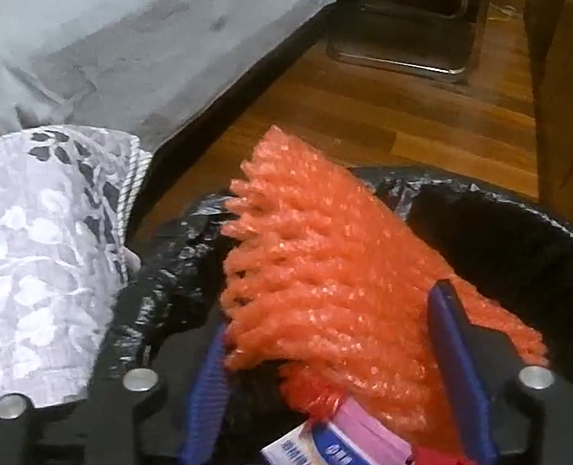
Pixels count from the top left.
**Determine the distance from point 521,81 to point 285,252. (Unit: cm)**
approximately 163.8 cm

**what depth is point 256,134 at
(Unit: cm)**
approximately 116.1 cm

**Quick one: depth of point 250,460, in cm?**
approximately 27.3 cm

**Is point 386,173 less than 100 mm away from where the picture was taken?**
no

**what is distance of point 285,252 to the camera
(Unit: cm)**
approximately 11.9 cm

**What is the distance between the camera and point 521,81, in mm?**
approximately 1421 mm

